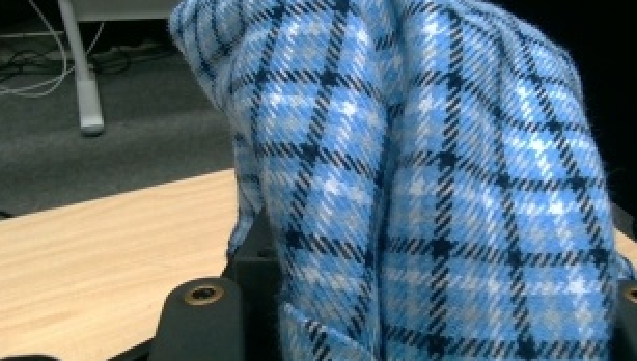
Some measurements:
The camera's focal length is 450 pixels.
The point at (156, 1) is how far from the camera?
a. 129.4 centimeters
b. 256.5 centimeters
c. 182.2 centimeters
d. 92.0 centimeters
c
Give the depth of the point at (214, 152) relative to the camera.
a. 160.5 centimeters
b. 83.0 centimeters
a
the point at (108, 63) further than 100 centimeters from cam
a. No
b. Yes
b
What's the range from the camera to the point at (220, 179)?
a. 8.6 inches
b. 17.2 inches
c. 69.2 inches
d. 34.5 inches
b
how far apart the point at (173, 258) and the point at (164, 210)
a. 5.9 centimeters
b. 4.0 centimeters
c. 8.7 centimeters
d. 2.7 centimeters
a
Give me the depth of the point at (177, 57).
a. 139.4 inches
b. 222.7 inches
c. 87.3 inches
c
